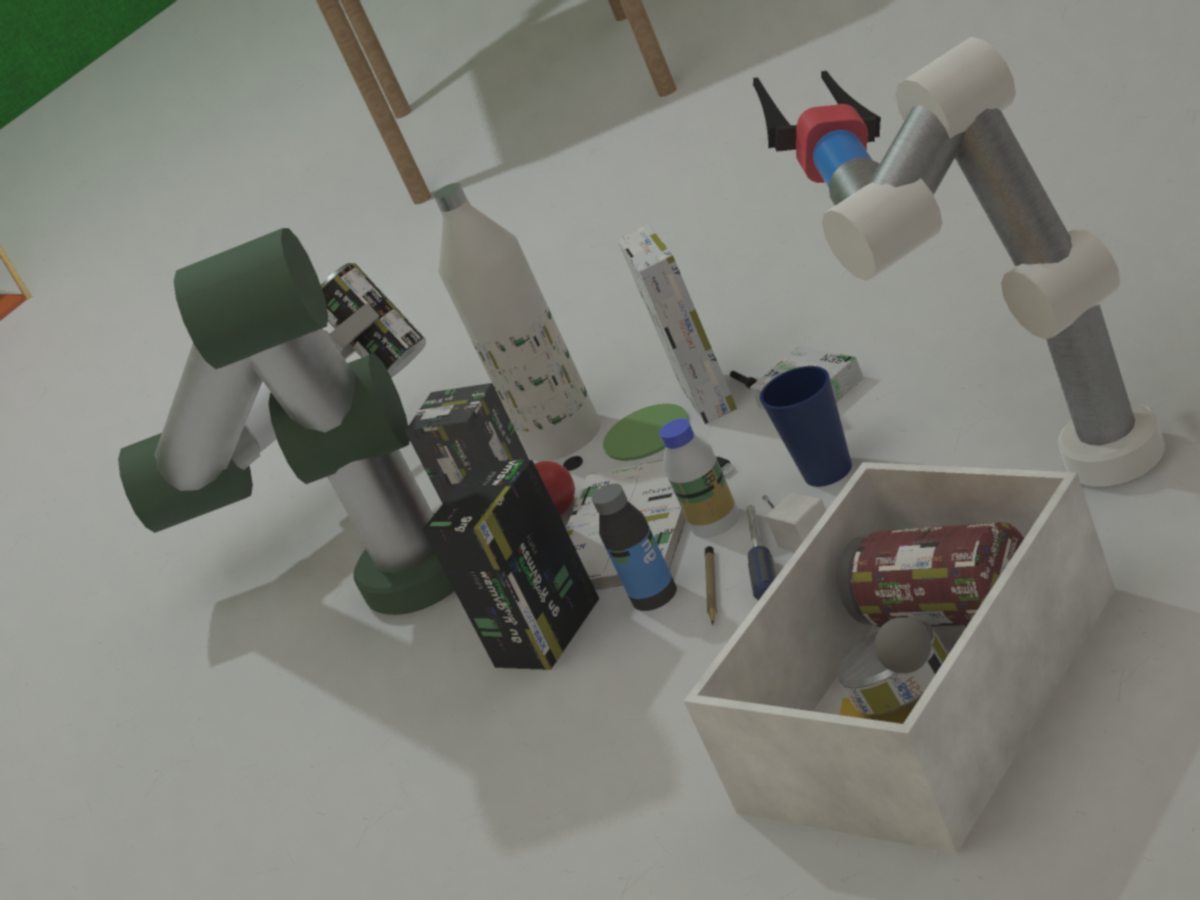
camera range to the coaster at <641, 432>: 2.22 meters
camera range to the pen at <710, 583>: 1.94 meters
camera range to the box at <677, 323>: 2.14 meters
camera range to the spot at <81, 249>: 3.40 meters
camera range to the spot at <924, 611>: 1.68 meters
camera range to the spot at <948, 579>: 1.66 meters
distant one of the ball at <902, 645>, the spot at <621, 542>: the spot at <621, 542>
